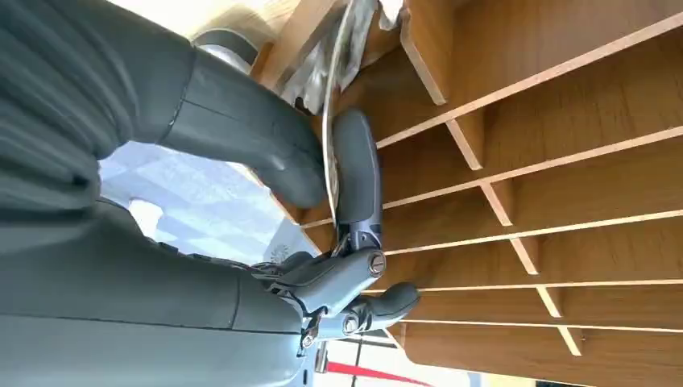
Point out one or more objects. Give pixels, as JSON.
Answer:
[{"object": "thin card", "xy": [329, 128]}]

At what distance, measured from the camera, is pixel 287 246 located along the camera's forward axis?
142.9cm
